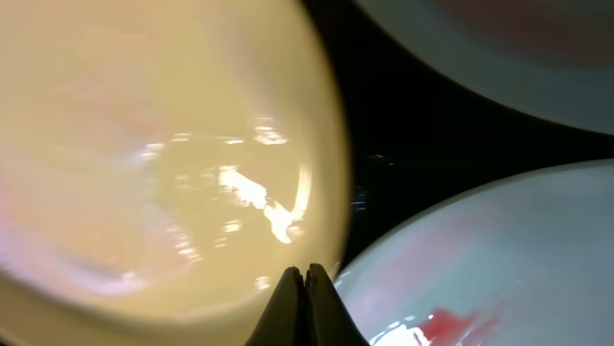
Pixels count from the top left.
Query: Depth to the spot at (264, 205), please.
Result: 12.0 cm
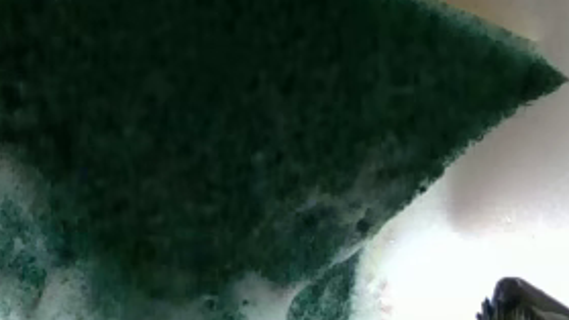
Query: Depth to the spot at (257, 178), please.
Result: 8.9 cm
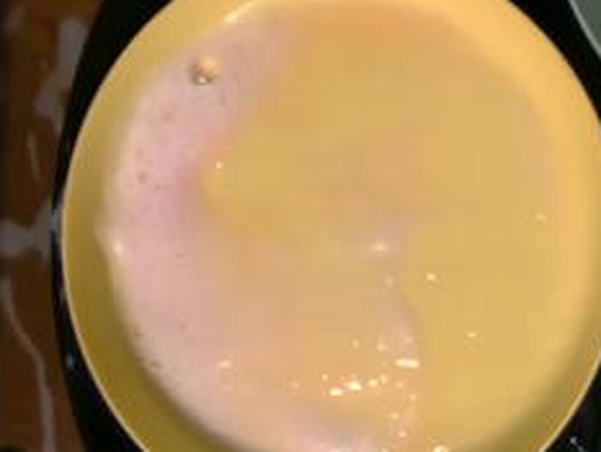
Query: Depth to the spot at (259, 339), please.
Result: 28.8 cm
